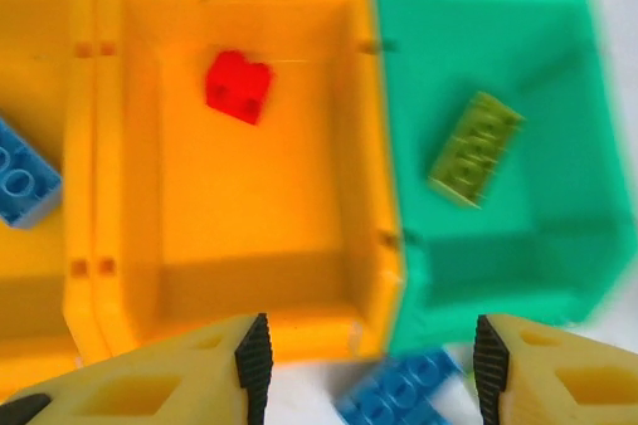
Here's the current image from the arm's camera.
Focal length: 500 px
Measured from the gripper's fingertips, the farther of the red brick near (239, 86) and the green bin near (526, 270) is the green bin.
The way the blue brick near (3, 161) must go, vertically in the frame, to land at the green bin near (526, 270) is down.
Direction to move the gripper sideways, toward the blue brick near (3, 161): left.
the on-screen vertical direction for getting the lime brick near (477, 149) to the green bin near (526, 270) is down
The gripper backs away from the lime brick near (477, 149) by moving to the left.
